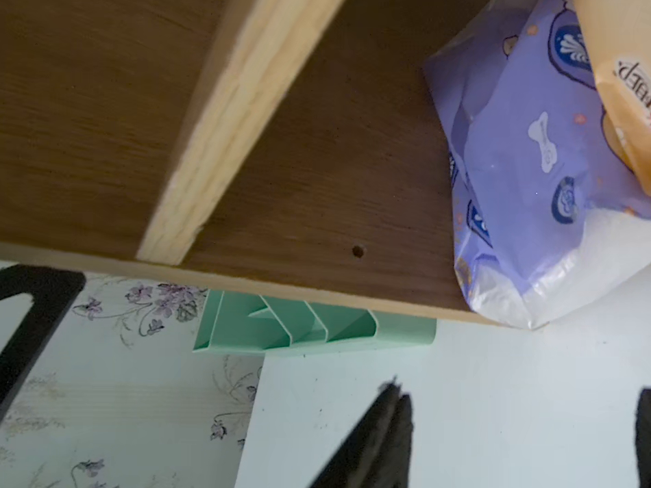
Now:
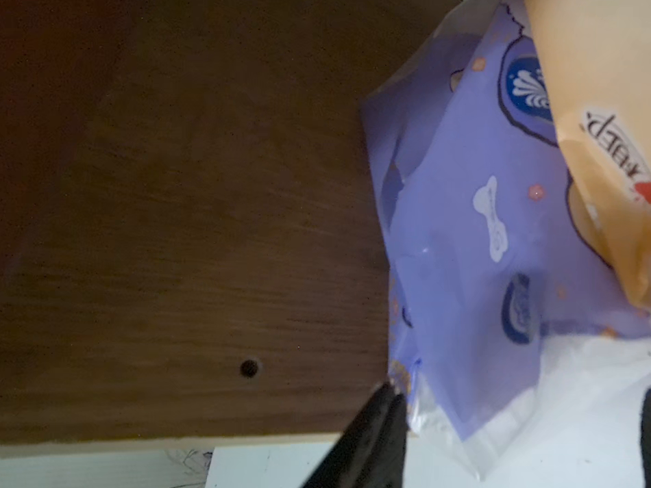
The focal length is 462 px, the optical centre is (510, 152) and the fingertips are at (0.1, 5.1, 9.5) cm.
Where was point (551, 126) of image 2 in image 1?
[591, 74]
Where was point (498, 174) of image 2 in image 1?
[549, 110]
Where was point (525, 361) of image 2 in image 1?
[571, 233]
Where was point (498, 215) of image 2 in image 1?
[549, 138]
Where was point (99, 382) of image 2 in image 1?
[268, 245]
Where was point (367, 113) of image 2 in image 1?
[430, 71]
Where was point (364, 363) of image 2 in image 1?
[434, 260]
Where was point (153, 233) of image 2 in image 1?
[288, 149]
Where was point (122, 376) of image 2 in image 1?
[280, 243]
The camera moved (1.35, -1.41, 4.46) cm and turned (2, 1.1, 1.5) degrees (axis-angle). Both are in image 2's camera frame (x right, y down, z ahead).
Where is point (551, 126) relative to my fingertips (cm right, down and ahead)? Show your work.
Same point in image 1: (591, 74)
Lens distortion: small, but non-square pixels can throw off triangulation
Depth ≈ 11.3 cm
Right of the camera = (x − centre x) × depth / focal length = (551 − 510) × 11.3 / 462 = 1.0 cm
Down from the camera = (y − centre y) × depth / focal length = (126 − 152) × 11.3 / 462 = -0.6 cm
Offset = (right, down, depth) − fingertips = (1.0, -0.6, 11.3) − (0.1, 5.1, 9.5) = (0.9, -5.7, 1.8) cm
Would closing now pinch that exact spot? no
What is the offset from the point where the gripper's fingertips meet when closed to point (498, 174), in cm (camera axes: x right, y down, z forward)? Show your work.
Same point in image 1: (549, 110)
Lens distortion: small, but non-square pixels can throw off triangulation
Depth ≈ 11.6 cm
Right of the camera = (x − centre x) × depth / focal length = (498 − 510) × 11.6 / 462 = -0.3 cm
Down from the camera = (y − centre y) × depth / focal length = (174 − 152) × 11.6 / 462 = 0.6 cm
Offset = (right, down, depth) − fingertips = (-0.3, 0.6, 11.6) − (0.1, 5.1, 9.5) = (-0.4, -4.5, 2.1) cm
Would closing now pinch that exact spot? no
